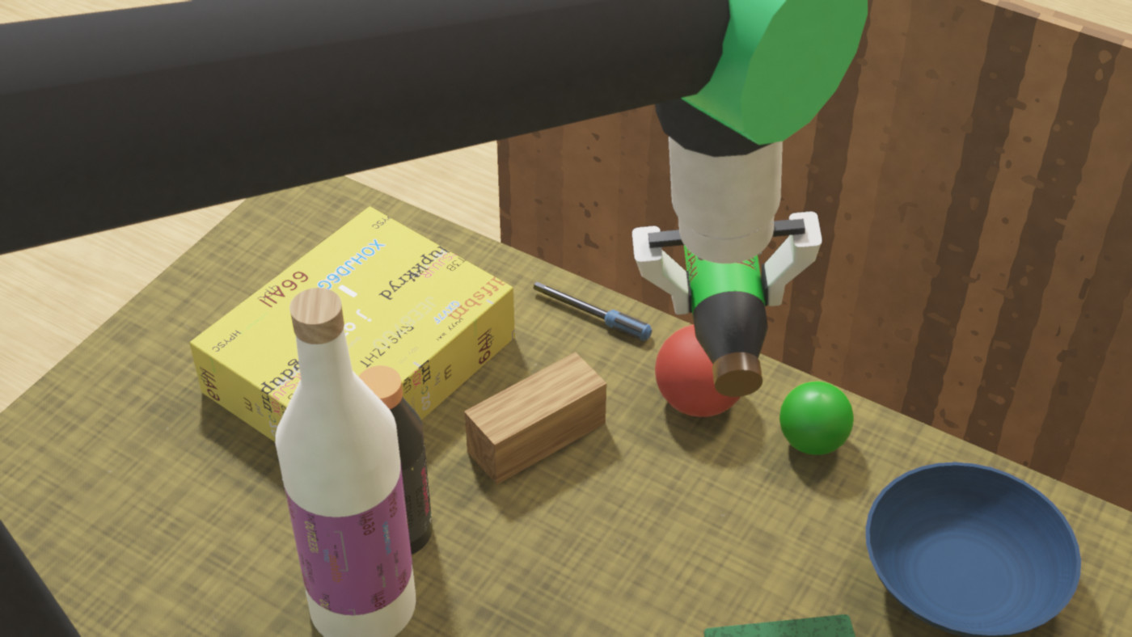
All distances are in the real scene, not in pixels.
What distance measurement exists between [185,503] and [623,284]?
2.648 ft

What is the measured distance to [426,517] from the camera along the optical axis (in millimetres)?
1142

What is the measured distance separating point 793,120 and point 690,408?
0.439 metres

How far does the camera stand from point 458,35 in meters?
0.633

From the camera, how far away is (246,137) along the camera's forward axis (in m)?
0.563

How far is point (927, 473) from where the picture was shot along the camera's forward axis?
45.66 inches

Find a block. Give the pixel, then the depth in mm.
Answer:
[535,417], 1183 mm

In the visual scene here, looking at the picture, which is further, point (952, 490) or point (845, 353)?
point (845, 353)

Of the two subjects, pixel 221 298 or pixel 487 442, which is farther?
pixel 221 298

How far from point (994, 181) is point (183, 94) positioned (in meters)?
1.098

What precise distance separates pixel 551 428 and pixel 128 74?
70.4cm

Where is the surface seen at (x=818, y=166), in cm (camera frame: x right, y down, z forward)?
(25.8, -15.6, 160.3)

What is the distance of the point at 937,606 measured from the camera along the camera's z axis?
111.7cm

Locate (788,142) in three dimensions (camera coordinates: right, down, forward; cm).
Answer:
(22.8, -18.0, 160.5)

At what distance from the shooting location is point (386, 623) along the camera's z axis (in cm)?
108.8

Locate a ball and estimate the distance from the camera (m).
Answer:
(816,418), 1.181 m

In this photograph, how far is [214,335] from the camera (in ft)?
4.023

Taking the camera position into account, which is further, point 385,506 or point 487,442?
point 487,442

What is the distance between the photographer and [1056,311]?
155.5cm
